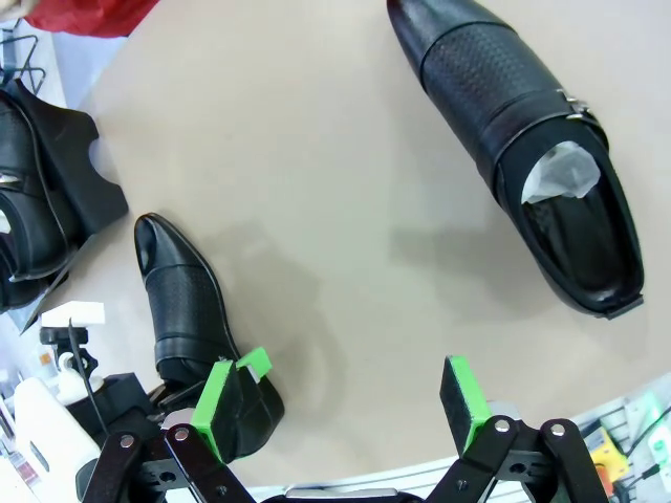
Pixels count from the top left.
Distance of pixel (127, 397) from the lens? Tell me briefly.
From the viewpoint of this photo, pixel (127, 397) is 8.5 in away.
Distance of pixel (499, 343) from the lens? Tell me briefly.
From the viewpoint of this photo, pixel (499, 343) is 11.6 in away.
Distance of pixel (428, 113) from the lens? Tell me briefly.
From the viewpoint of this photo, pixel (428, 113) is 10.9 in away.
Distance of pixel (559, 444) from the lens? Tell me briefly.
From the viewpoint of this photo, pixel (559, 444) is 3.1 in away.
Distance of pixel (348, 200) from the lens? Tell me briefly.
From the viewpoint of this photo, pixel (348, 200) is 12.5 in away.
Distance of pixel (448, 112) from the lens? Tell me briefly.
From the viewpoint of this photo, pixel (448, 112) is 9.1 in away.
